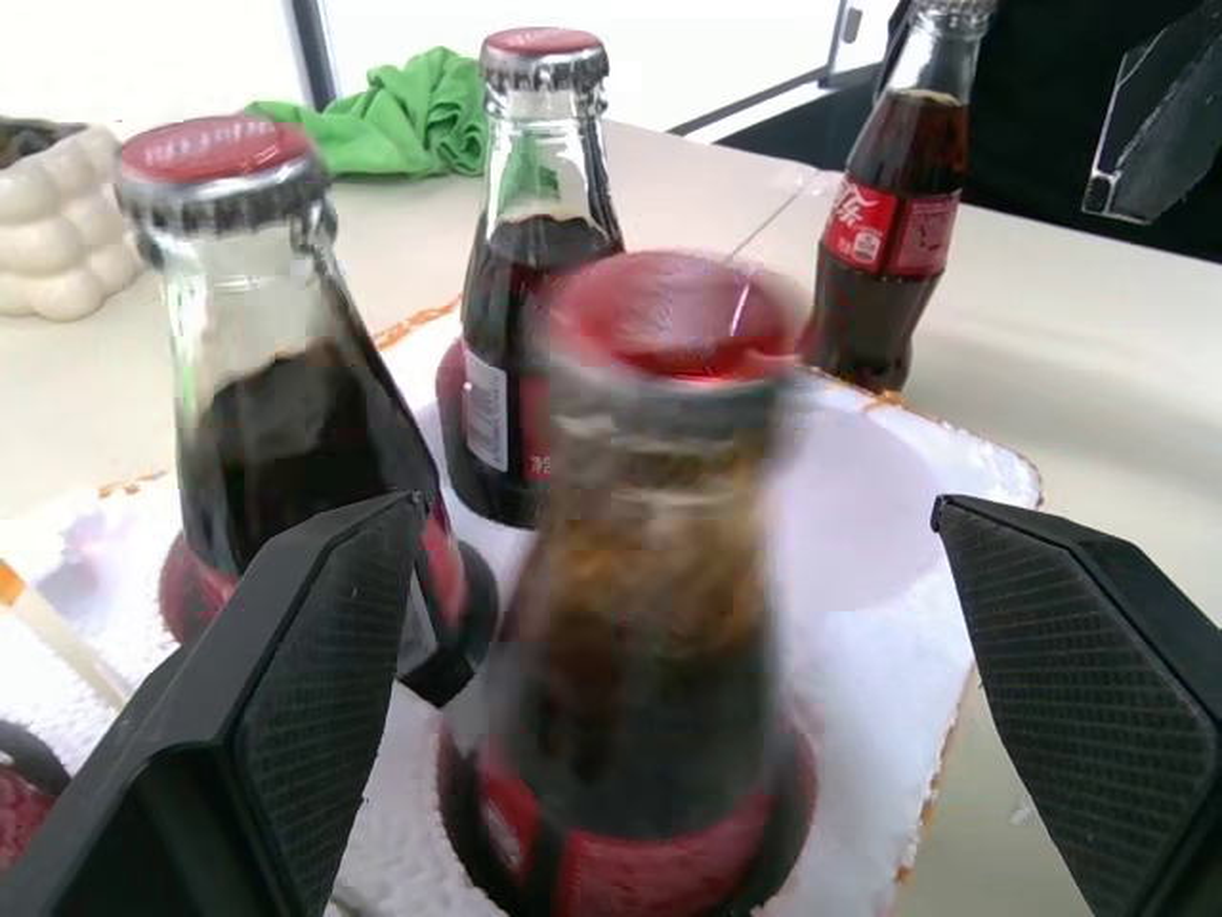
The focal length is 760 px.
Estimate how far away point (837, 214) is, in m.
0.338
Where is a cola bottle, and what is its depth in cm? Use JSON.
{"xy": [884, 247], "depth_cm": 32.1}
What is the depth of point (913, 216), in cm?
31.0
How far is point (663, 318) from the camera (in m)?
0.084
